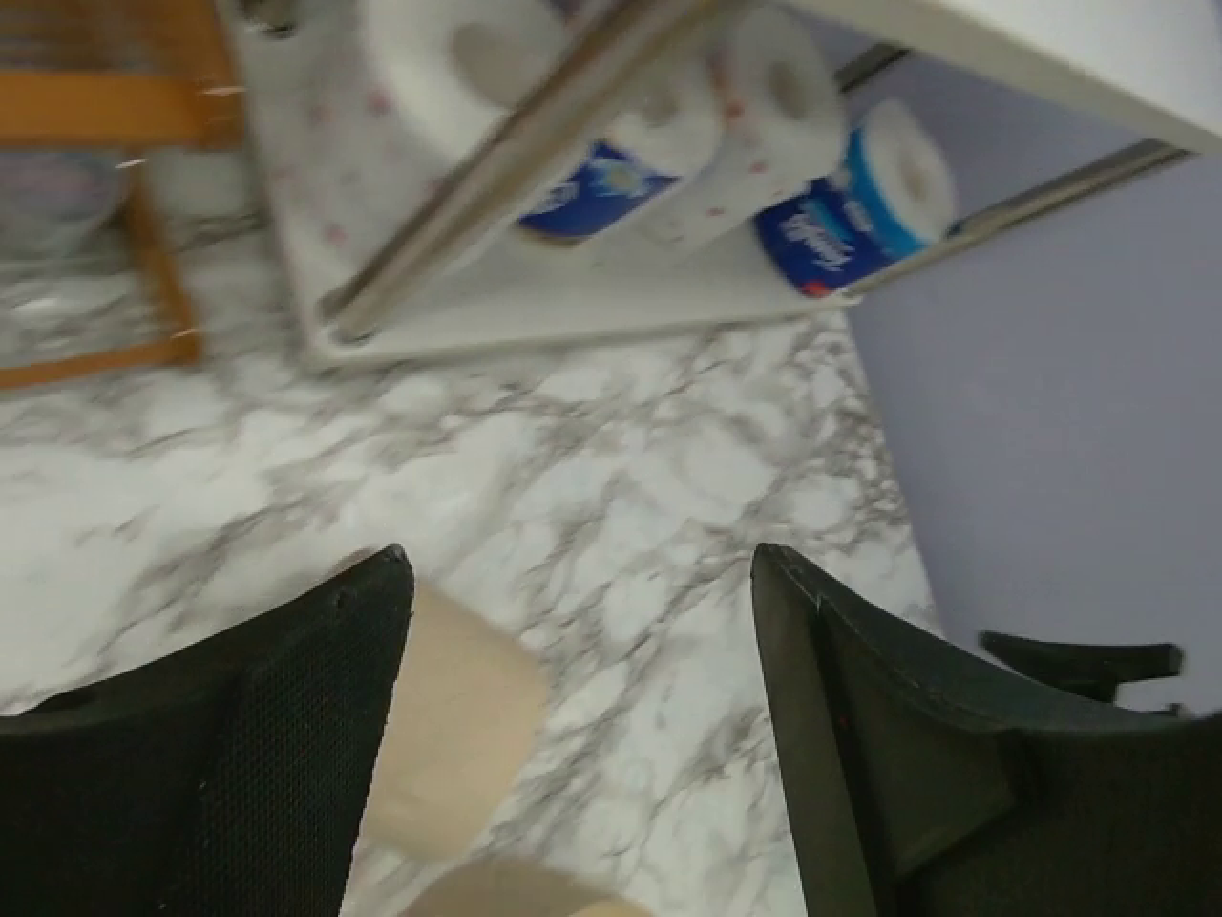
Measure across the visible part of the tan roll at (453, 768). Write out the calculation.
True span ~ 10.4 cm
Edge pixels: (433, 858), (486, 624)
Apparent span = sqrt((486 - 433)**2 + (858 - 624)**2) = 240 px
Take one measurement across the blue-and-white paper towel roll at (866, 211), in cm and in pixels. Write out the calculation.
True span ~ 14.5 cm
Edge pixels: (792, 282), (936, 146)
Apparent span = sqrt((936 - 792)**2 + (282 - 146)**2) = 198 px
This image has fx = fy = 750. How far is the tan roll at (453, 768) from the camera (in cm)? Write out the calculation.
Distance from the camera = focal length * true span / apparent span = 750 * 10.4 / 240 = 32.5 cm
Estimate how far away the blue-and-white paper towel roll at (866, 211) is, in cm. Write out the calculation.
Distance from the camera = focal length * true span / apparent span = 750 * 14.5 / 198 = 54.9 cm
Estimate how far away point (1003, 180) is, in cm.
67.0
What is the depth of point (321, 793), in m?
0.102
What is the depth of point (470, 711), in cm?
33.1
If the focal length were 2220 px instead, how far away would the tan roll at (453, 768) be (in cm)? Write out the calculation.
Distance from the camera = focal length * true span / apparent span = 2220 * 10.4 / 240 = 96.2 cm
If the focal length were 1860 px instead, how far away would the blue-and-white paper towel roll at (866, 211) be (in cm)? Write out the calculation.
Distance from the camera = focal length * true span / apparent span = 1860 * 14.5 / 198 = 136.2 cm
